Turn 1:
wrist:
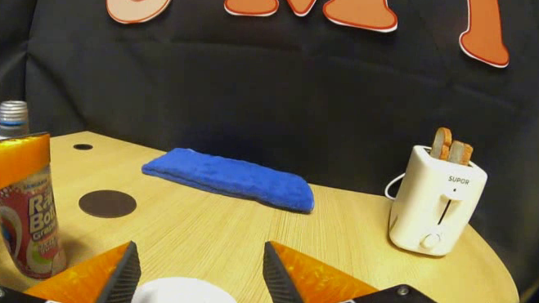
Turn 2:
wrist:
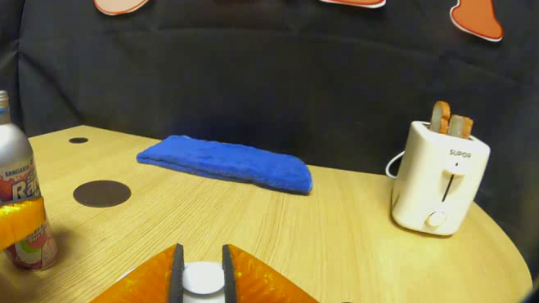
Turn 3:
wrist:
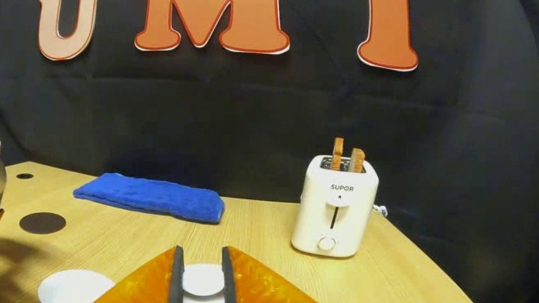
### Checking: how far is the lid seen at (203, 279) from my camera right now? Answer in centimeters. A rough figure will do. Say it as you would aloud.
Eleven centimetres

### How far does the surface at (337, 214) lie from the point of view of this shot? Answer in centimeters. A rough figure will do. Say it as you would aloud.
Thirty-eight centimetres

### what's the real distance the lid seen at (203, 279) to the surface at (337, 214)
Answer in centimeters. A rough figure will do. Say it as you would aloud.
Thirty centimetres

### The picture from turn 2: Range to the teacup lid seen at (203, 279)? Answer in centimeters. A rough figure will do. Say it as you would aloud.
Eleven centimetres

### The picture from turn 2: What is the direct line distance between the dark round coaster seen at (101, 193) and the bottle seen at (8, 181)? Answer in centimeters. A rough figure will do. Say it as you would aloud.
Twenty-four centimetres

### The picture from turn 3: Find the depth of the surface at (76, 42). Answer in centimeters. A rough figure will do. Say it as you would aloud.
Fifty centimetres

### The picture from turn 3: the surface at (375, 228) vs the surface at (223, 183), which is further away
The surface at (223, 183)

